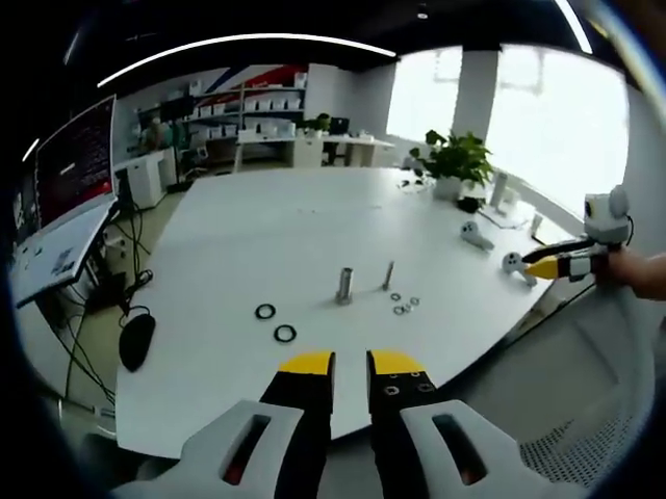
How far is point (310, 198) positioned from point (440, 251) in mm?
481

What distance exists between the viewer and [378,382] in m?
0.078

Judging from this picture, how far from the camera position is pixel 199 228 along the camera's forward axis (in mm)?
530

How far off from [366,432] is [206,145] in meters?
5.479

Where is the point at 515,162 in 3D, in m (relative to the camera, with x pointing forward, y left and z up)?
(1.857, -1.953, 1.073)

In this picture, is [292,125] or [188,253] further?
[292,125]

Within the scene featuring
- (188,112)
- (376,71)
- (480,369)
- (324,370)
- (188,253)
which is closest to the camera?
(324,370)

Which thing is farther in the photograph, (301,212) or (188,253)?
(301,212)

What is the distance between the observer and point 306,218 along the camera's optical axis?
630mm

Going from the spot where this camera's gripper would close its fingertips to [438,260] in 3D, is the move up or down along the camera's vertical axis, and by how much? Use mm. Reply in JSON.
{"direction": "up", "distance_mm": 36}

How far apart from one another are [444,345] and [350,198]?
2.067 feet

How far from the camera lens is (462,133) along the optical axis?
2307 mm

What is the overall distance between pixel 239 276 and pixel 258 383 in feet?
0.754

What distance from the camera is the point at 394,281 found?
1.464 feet

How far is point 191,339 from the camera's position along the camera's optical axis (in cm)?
26.7

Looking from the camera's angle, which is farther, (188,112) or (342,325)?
(188,112)

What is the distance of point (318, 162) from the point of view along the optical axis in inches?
116.49

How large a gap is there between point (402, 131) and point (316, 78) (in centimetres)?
286.7

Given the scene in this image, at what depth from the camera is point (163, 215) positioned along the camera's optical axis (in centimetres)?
215.3

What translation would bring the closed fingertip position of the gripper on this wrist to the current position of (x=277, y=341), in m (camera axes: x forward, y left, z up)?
(0.176, 0.103, -0.079)

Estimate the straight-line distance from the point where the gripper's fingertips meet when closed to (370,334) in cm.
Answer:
22.6

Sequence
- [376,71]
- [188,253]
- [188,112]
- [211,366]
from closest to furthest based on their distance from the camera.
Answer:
[211,366]
[188,253]
[188,112]
[376,71]

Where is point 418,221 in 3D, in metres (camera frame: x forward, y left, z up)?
(0.710, -0.238, 0.110)

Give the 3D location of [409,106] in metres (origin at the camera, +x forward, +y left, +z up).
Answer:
(3.262, -1.122, 2.706)

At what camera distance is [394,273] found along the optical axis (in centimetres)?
46.6

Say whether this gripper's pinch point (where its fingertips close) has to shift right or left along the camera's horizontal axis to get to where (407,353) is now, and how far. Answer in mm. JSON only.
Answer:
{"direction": "right", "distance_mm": 94}

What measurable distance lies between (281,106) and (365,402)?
582.2cm
